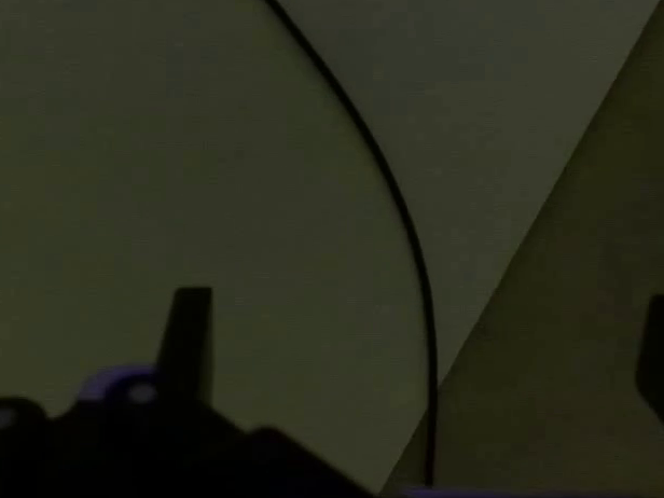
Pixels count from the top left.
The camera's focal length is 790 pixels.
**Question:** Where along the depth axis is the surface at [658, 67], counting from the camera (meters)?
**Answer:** ~0.366 m

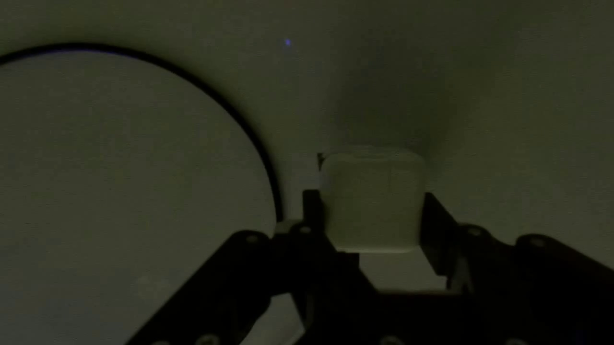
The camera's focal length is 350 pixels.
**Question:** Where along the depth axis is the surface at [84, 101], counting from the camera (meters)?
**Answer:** ~0.178 m

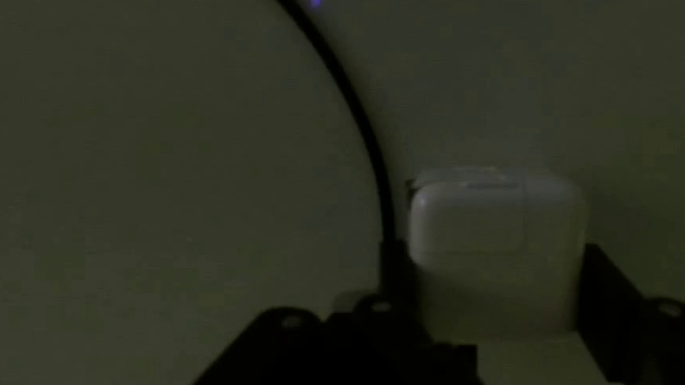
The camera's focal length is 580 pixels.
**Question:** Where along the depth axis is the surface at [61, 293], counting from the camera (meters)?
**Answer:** ~0.200 m

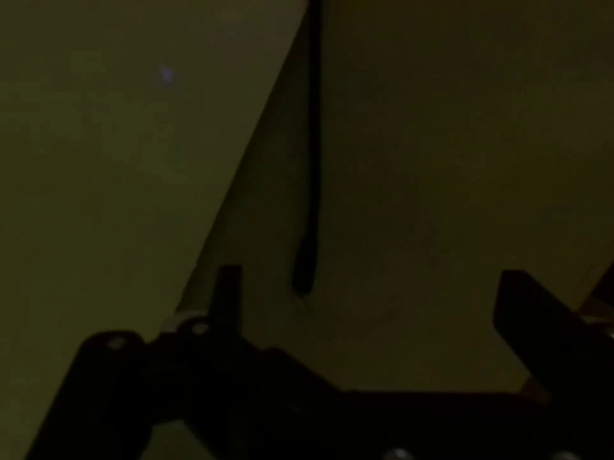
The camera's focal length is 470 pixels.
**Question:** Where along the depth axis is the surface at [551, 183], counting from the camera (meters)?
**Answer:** ~0.188 m

